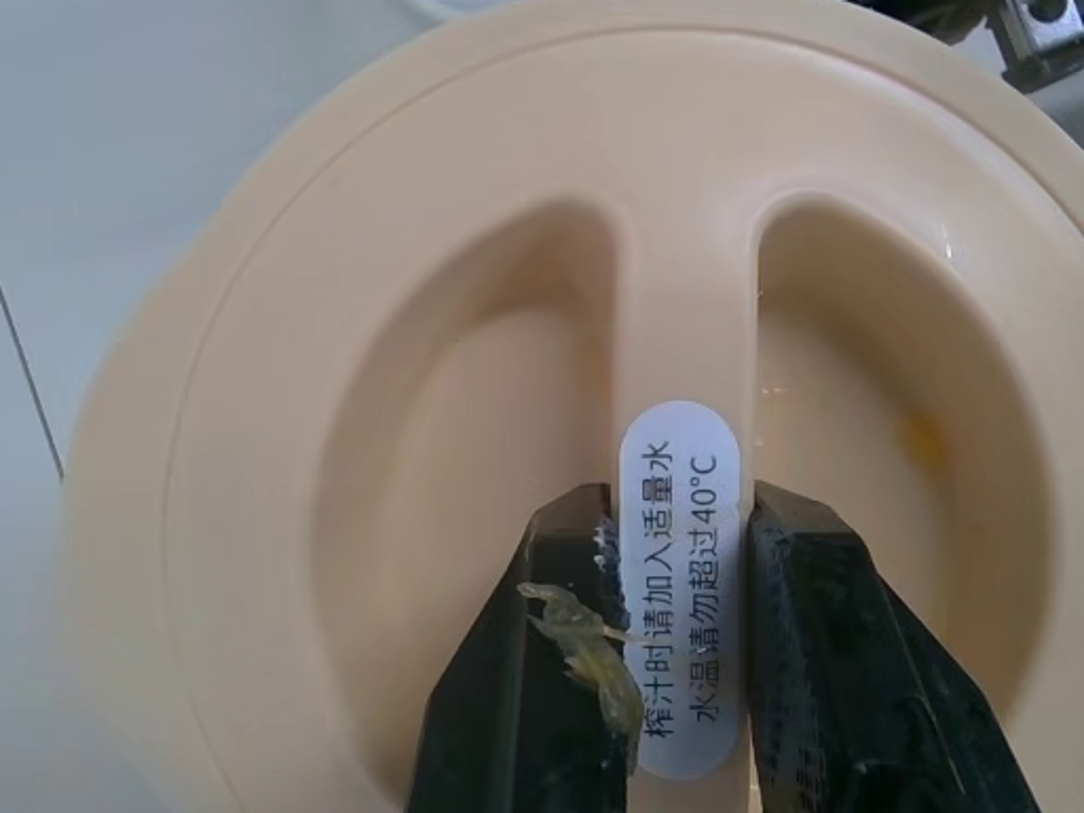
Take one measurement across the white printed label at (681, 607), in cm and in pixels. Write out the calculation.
True size ≈ 4.2 cm
Endpoints: (681, 402), (681, 778)
Size in the image = 778 - 402 = 376 px
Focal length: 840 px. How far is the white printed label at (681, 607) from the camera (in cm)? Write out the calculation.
Distance from the camera = focal length × true size / size in the image = 840 × 4.2 / 376 = 9.4 cm
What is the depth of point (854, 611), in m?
0.072
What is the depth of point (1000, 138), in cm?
10.4
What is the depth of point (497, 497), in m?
0.113
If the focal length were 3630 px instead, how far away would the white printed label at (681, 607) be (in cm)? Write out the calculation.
Distance from the camera = focal length × true size / size in the image = 3630 × 4.2 / 376 = 40.5 cm
